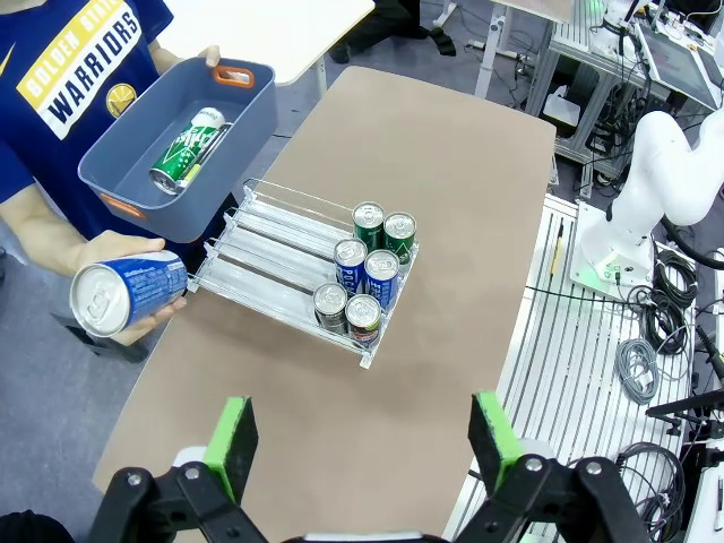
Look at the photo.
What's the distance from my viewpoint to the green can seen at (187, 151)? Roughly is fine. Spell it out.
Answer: Fifty centimetres
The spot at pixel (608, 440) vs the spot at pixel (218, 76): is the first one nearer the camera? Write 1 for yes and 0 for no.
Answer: 0
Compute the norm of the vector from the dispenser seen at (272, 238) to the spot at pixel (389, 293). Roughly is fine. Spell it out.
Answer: Twenty-eight centimetres
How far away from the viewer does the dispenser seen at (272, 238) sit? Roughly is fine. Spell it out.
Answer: Seventy-nine centimetres
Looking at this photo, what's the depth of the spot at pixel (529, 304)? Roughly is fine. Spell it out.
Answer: Eighty-six centimetres
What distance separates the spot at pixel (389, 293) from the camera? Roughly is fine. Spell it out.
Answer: Sixty-four centimetres
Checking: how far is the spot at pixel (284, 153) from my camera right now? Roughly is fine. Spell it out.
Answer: Eighty-nine centimetres
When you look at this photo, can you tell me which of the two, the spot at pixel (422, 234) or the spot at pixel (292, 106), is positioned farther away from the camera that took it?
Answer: The spot at pixel (292, 106)
